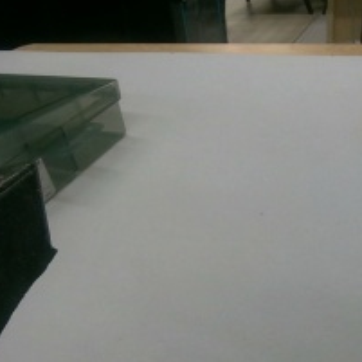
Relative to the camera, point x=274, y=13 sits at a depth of 322.9 cm.
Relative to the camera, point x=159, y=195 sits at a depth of 25.3 cm.
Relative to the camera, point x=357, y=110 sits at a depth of 28.7 cm.
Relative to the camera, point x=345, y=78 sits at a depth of 34.2 cm.
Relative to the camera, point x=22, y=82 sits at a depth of 36.9 cm.
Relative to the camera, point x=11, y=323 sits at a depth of 18.8 cm.
